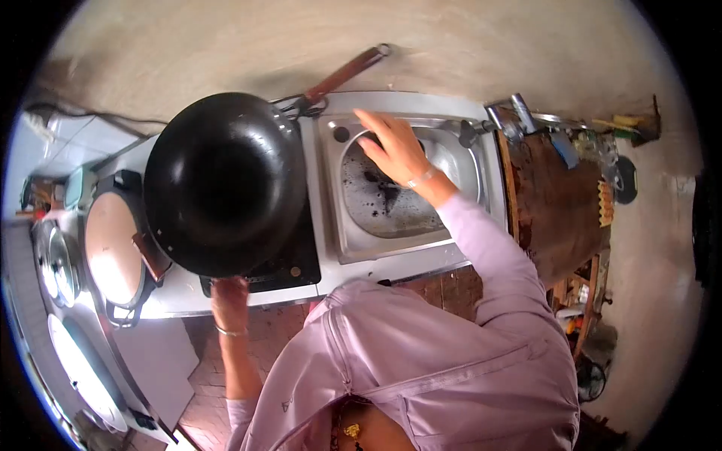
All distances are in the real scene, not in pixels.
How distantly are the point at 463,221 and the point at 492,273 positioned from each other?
8.5 cm

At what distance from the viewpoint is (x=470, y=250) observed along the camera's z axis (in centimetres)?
31.0

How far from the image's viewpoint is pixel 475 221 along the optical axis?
0.927 ft

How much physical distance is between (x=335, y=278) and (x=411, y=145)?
350 millimetres

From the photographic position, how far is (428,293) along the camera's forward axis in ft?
4.385

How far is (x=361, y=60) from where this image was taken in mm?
322

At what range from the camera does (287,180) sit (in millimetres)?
428

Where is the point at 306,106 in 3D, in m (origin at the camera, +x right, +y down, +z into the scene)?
(-0.087, -0.204, 0.339)

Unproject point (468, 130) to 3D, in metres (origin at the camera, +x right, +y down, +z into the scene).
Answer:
(0.277, -0.246, 0.495)

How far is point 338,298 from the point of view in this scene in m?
0.533

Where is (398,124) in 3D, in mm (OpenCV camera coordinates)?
(58, -152, 309)

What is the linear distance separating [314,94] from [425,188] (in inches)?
9.31

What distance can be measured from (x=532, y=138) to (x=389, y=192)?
0.636m

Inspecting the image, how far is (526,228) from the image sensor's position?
2.208 feet

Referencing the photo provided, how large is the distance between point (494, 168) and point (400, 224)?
35.4cm

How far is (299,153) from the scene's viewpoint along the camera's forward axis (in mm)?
443

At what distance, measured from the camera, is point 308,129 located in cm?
48.2
